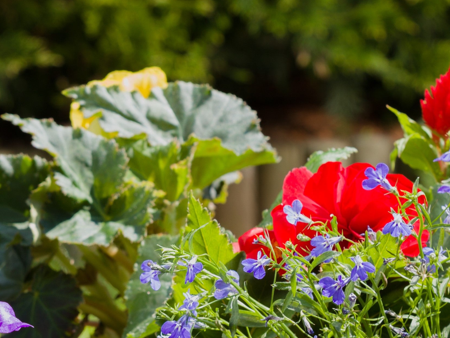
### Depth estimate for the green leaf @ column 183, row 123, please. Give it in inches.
Roughly 44 in from the viewpoint.

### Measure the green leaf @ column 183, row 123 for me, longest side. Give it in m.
I'd say 0.16 m.

